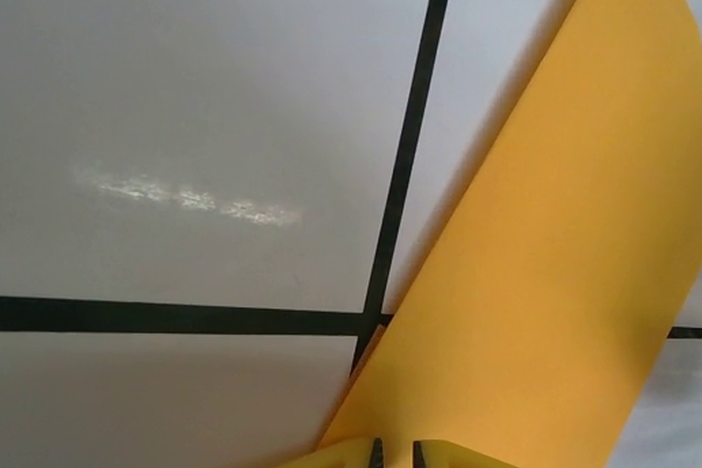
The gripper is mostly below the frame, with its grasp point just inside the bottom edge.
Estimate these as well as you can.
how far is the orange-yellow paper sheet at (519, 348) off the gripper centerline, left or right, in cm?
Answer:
3 centimetres to the right
